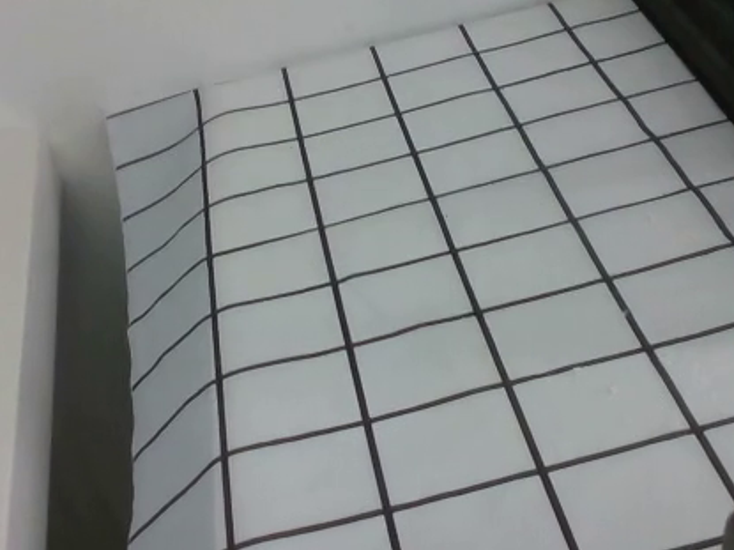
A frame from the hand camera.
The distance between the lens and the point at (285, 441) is 39 centimeters.
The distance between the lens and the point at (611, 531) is 32 centimeters.
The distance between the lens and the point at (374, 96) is 58 centimeters.
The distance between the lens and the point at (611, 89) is 53 centimeters.
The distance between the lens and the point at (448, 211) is 48 centimeters.
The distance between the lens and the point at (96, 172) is 67 centimeters.
